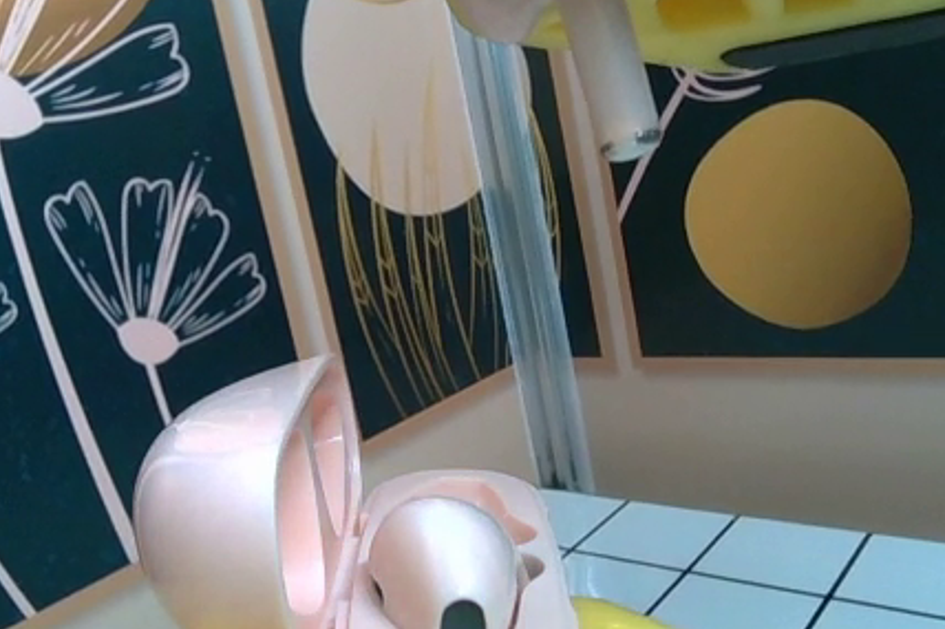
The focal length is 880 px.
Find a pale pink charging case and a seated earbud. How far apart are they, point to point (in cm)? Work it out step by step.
Pale pink charging case: at (257, 528), depth ≈ 6.6 cm
Seated earbud: at (442, 561), depth ≈ 6.9 cm
Offset in the image plane ≈ 1.4 cm
Depth offset = 6.9 − 6.6 = 0.3 cm
Straight-line distance = √(offset in the image plane² + depth offset²) = √(1.4² + 0.3²) = 1.4 cm
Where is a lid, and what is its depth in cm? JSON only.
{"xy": [252, 484], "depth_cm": 6.7}
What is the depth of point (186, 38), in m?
0.599
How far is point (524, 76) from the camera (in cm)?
80.5
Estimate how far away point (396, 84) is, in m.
0.748
